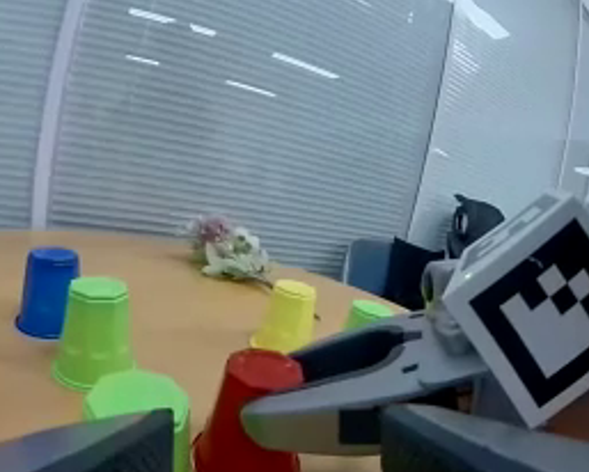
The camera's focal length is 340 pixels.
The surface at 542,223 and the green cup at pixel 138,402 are 7.2 in apart.
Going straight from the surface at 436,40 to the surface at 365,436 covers 51.0 in.
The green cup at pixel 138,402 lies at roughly 5.7 in from the camera.
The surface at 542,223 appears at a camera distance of 4.1 in.
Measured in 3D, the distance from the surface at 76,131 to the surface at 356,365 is 30.8 in.
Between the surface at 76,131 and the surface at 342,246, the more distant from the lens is the surface at 342,246.
